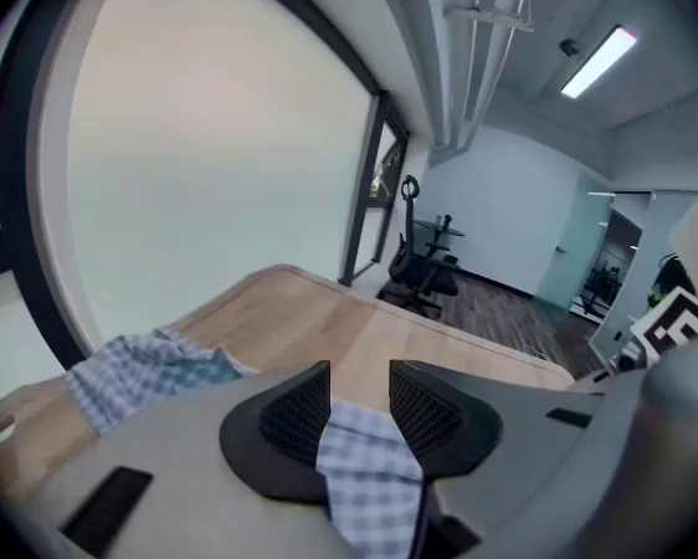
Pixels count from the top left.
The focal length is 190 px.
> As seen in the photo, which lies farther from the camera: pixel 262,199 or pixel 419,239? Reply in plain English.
Between pixel 262,199 and pixel 419,239, the greater distance from the camera belongs to pixel 419,239.
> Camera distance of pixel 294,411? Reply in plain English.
In camera coordinates, pixel 294,411 has a depth of 69 mm.
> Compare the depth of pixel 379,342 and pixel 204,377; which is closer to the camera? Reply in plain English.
Between pixel 379,342 and pixel 204,377, the one that comes first in depth is pixel 204,377.
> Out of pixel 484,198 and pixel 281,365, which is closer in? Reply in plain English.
Weighing pixel 484,198 against pixel 281,365 for camera distance, the nearer is pixel 281,365.
